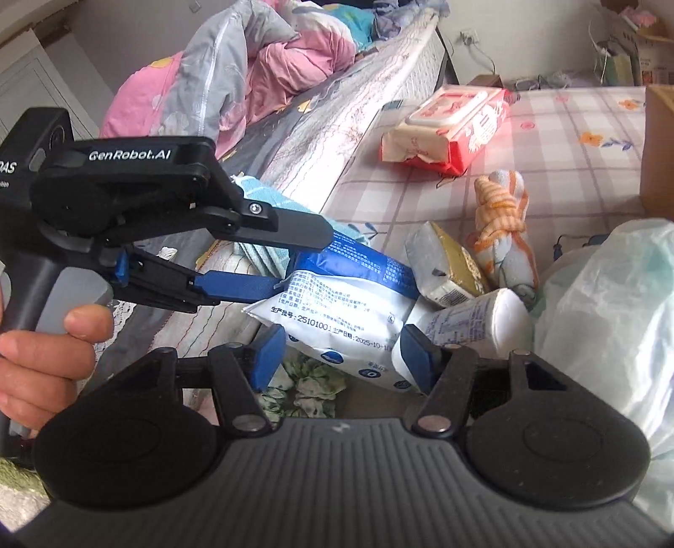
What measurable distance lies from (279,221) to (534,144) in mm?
350

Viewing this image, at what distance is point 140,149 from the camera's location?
0.083 meters

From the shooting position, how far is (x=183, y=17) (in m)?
1.652

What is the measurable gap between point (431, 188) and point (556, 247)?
168 mm

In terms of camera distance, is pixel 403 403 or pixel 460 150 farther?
pixel 460 150

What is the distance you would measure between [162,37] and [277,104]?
2067 millimetres

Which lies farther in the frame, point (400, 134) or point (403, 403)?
point (400, 134)

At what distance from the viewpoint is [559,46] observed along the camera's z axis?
1105mm

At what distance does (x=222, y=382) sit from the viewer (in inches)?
2.78

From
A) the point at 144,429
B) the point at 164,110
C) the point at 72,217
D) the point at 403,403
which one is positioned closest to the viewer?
the point at 144,429

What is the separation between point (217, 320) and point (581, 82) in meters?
1.838

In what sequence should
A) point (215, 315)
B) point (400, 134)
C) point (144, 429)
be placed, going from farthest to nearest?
point (400, 134), point (215, 315), point (144, 429)

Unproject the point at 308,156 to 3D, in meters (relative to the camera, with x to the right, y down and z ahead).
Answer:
(-0.049, -0.145, 0.433)

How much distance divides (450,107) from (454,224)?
0.552ft

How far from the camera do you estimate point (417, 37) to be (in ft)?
2.898

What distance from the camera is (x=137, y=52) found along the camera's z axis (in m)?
1.987

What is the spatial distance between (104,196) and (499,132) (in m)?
0.433

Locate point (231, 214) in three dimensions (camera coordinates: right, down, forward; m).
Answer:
(-0.040, -0.016, 0.108)

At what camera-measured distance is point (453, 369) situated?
0.078 metres

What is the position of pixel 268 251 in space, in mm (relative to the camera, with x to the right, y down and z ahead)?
(-74, -6, 311)

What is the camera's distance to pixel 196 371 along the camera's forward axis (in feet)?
0.263

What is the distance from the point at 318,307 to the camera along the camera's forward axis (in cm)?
16.4

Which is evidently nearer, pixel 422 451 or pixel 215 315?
pixel 422 451
